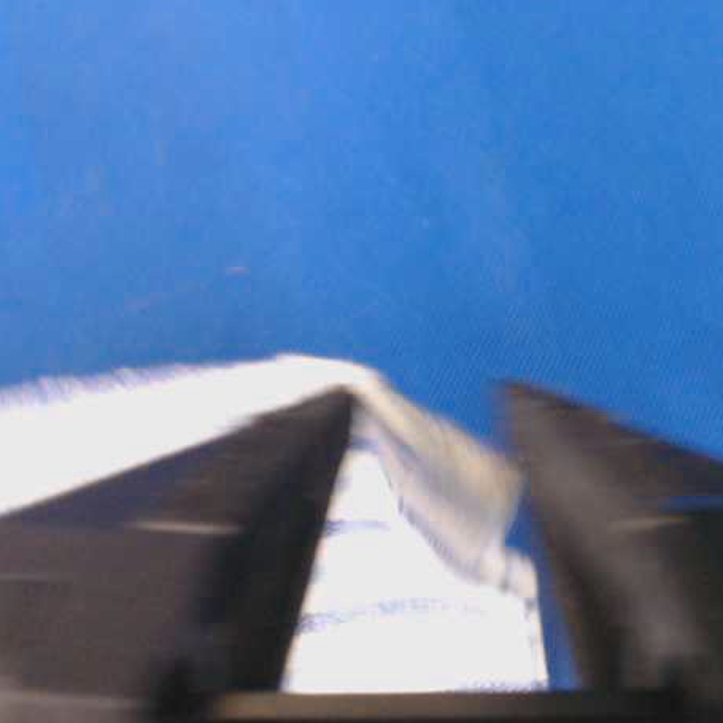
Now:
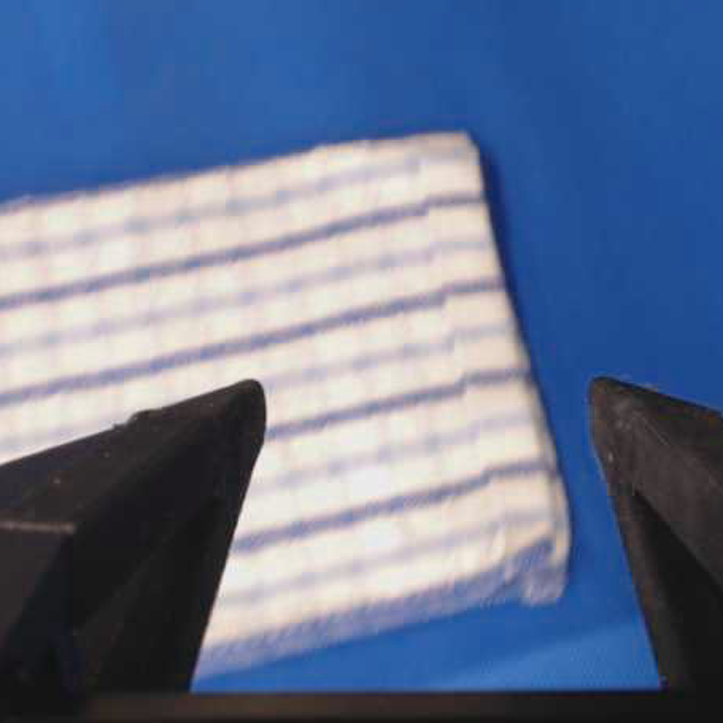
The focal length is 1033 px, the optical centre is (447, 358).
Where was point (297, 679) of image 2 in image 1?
out of view
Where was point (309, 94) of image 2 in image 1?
[259, 191]
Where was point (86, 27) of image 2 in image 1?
[1, 111]
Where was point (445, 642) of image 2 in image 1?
out of view
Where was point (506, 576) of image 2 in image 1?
out of view
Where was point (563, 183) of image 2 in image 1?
[552, 297]
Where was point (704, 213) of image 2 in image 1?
[715, 333]
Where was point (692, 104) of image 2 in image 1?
[702, 200]
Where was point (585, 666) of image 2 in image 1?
out of view
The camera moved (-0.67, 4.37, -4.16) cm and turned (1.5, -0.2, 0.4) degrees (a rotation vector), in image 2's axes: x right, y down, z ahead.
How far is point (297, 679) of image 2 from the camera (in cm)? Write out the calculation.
Same point in image 1: out of view, so can't triangulate
Depth by eye ≈ 26.3 cm
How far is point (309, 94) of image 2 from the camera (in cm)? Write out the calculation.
Same point in image 1: (259, 191)
Lens distortion: small
Corrected for the turn = (259, 191) rotated by (-1.5, 0.2, -0.4) degrees = (262, 220)
Disparity in y = 220 - 94 = 126 px
Pixels from centre = 220 - 358 = -138 px
Depth = (focal length * move down - pixels from centre * move ahead) / disparity = (1033 * 4.37 - (-138) * (-4.16)) / 126 = (4514.21 - 574.08) / 126 = 3940.13 / 126 = 31.3 cm
